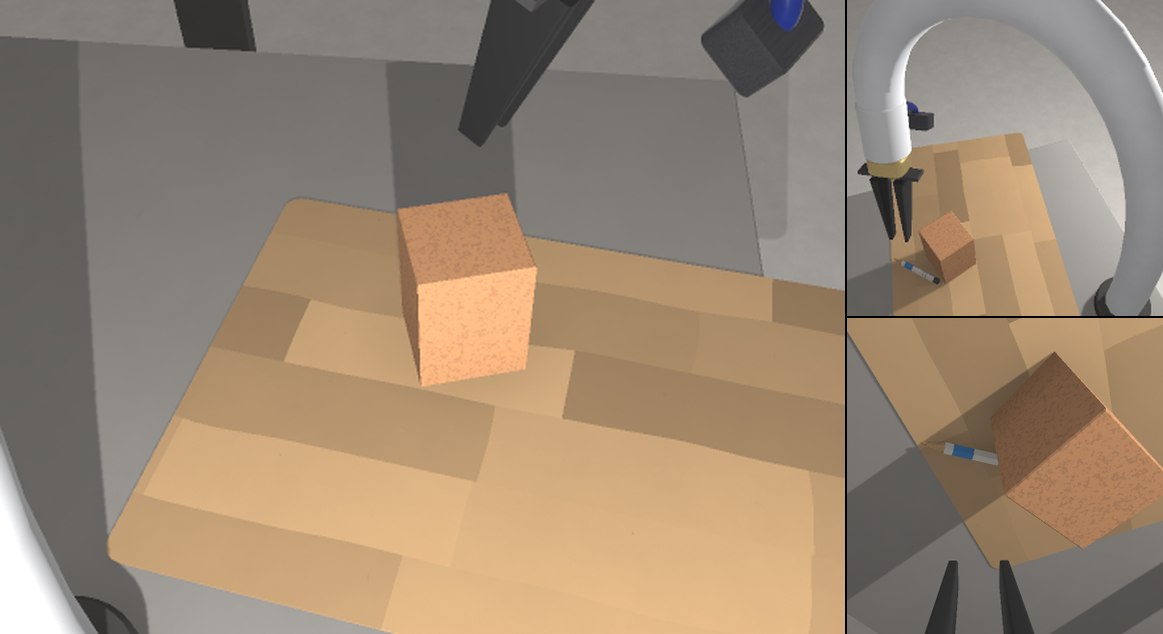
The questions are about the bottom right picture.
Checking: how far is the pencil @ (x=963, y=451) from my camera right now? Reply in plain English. Looking through the camera, the pencil @ (x=963, y=451) is about 24.3 cm away.
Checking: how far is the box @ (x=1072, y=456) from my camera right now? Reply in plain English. Looking through the camera, the box @ (x=1072, y=456) is about 15.5 cm away.
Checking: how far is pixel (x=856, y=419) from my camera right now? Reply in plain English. Looking through the camera, pixel (x=856, y=419) is about 22.8 cm away.
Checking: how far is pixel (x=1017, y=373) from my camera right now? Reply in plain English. Looking through the camera, pixel (x=1017, y=373) is about 22.2 cm away.
